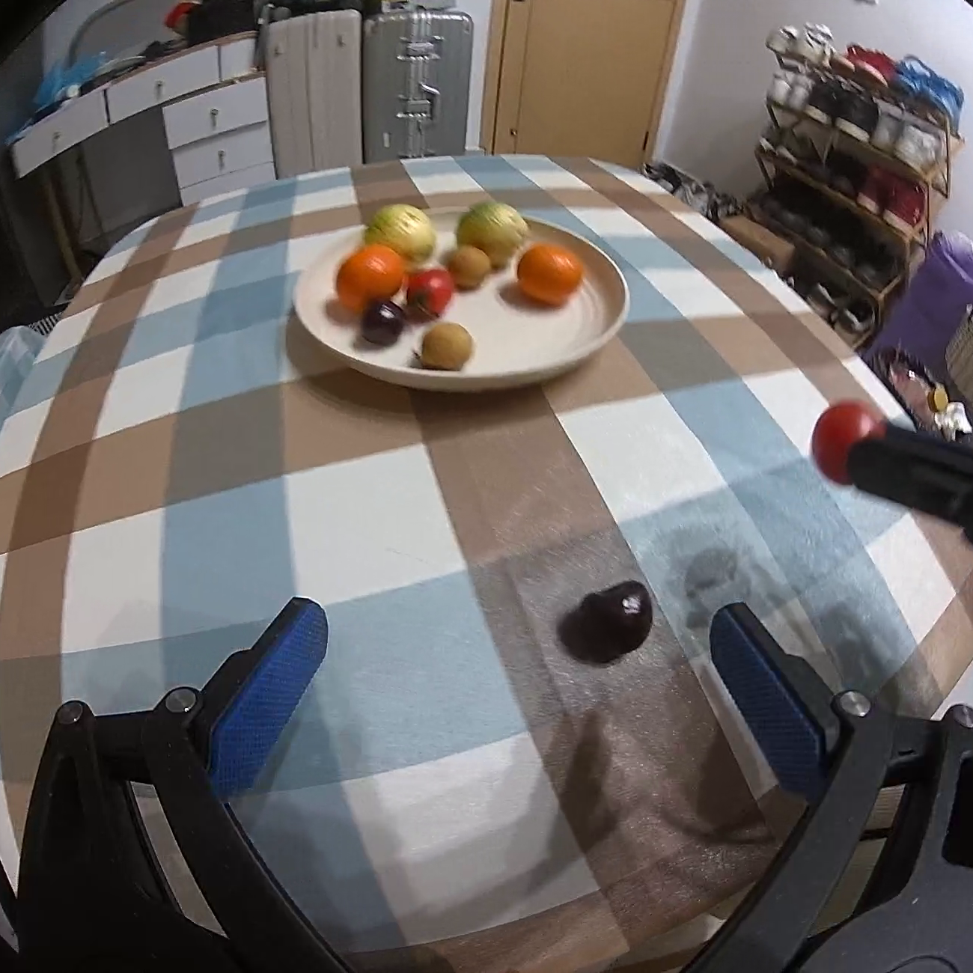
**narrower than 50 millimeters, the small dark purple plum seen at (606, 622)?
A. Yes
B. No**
A. Yes

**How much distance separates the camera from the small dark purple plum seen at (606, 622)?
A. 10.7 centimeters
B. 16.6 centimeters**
B. 16.6 centimeters

